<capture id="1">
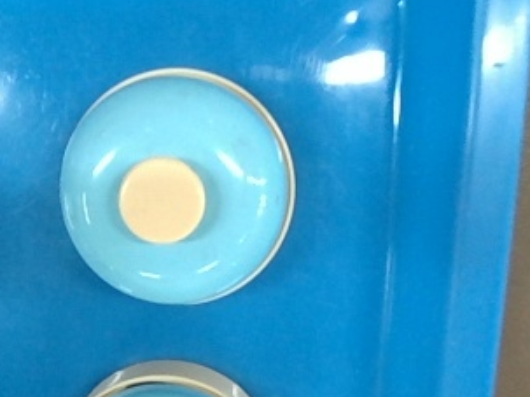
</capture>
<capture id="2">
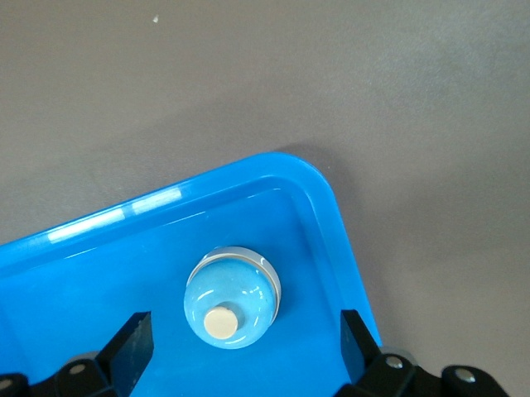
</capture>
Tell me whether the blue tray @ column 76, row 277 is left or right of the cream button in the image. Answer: left
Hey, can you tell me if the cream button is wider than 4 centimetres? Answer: no
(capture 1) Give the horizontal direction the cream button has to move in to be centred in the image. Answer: right
